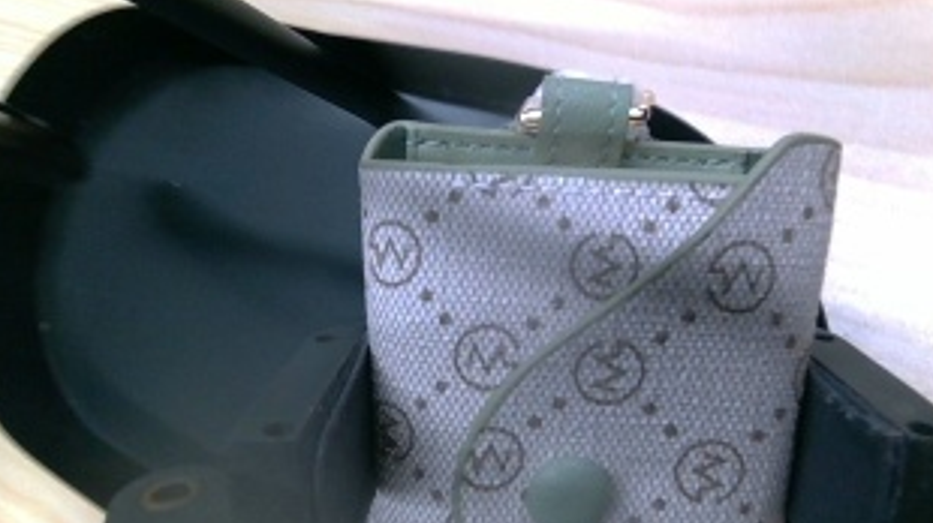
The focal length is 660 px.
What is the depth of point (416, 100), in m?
0.19
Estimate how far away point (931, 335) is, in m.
0.14
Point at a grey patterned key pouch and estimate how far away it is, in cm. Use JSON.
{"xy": [594, 256], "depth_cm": 7.6}
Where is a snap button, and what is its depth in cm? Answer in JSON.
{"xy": [567, 497], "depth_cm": 8.1}
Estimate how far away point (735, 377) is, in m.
0.08
